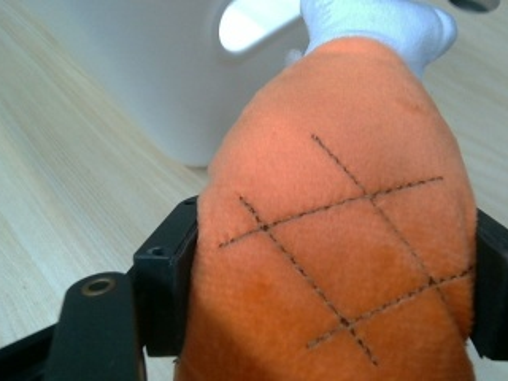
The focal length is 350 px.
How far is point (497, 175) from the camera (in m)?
0.233
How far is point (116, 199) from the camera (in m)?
0.231
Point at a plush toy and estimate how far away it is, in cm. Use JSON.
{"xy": [332, 283], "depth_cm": 6.6}
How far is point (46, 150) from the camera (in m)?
0.251
